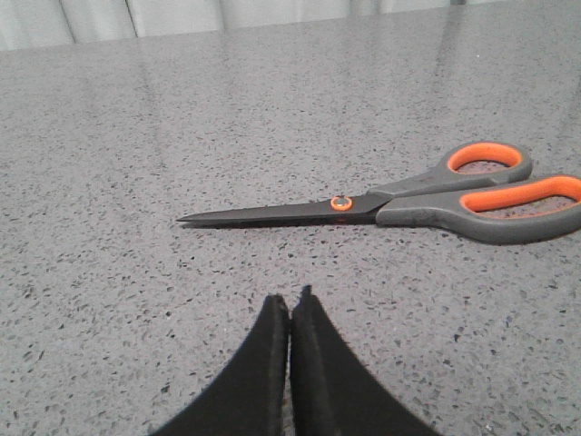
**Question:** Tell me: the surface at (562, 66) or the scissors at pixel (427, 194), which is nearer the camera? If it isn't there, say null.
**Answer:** The scissors at pixel (427, 194)

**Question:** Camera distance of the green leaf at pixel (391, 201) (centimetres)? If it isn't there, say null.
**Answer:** null

